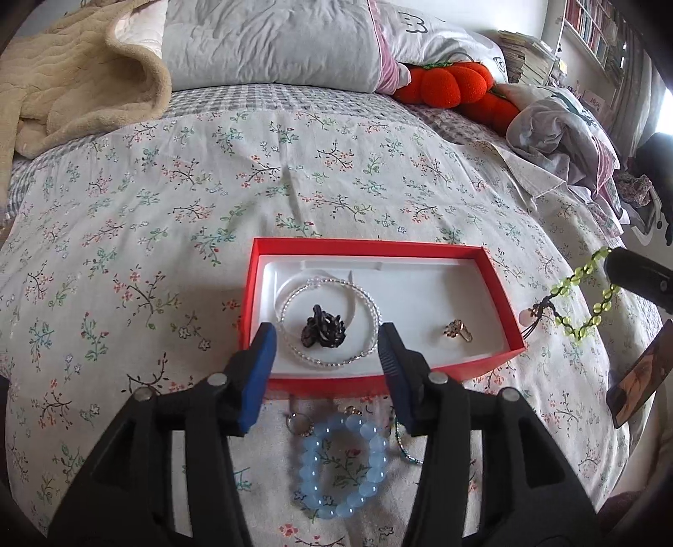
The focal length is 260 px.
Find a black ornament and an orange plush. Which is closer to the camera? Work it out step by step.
Black ornament: at (326, 329), depth ~ 14.2 cm
Orange plush: at (461, 84), depth ~ 53.4 cm
Depths: 14.2 < 53.4
Closer to the camera: black ornament
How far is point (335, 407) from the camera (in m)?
0.155
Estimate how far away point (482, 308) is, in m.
0.167
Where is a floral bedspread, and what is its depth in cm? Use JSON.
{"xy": [125, 255], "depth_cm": 20.0}
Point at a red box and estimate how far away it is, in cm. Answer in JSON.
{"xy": [279, 388], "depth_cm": 12.5}
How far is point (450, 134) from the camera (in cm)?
52.0
